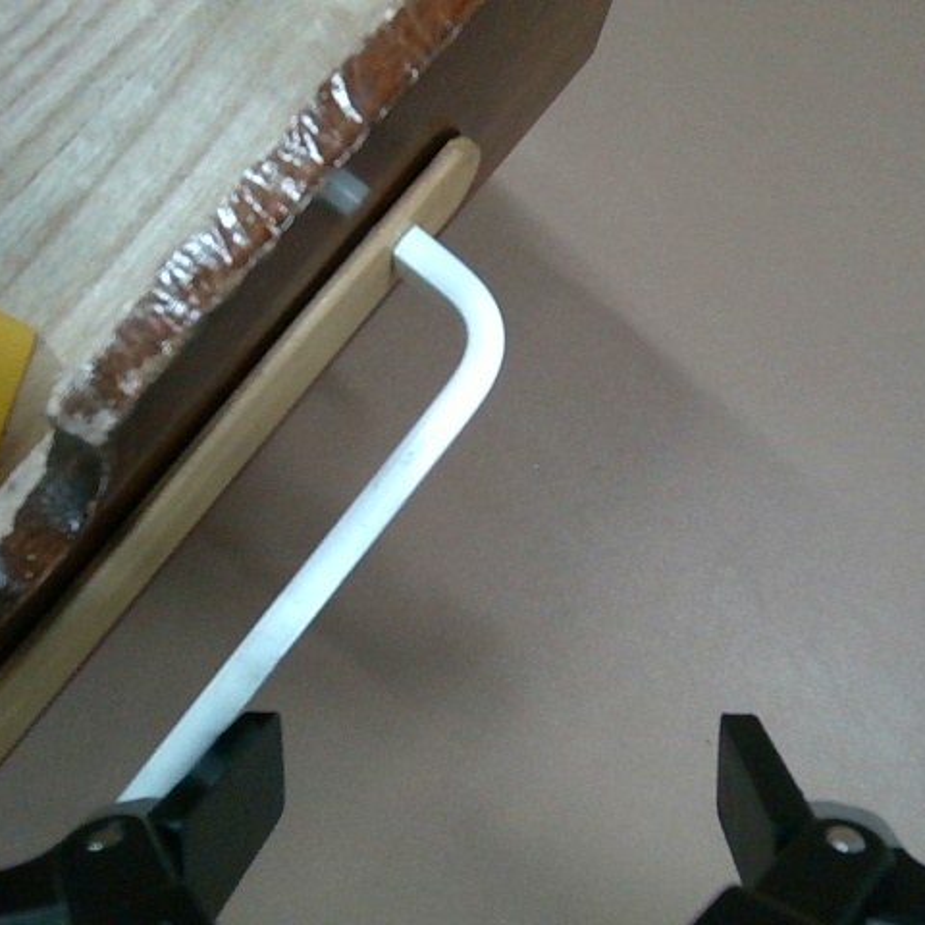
- the white bar handle at (x=426, y=264) offset from fingertips: left by 11 millimetres, up by 102 millimetres, back by 21 millimetres
